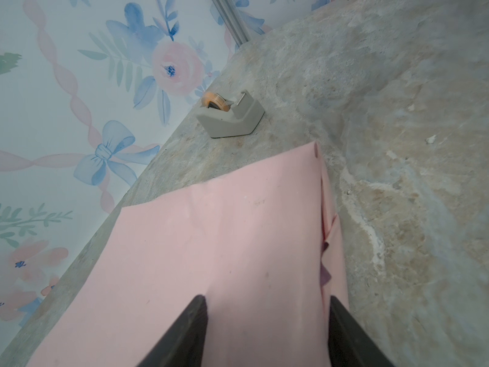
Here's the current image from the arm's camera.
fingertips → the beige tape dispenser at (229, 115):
28.2 centimeters
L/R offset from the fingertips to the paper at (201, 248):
left: 3.9 centimeters
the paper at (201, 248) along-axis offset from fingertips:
3.5 centimeters
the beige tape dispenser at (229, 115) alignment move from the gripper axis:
left: 5.5 centimeters, then up: 3.8 centimeters
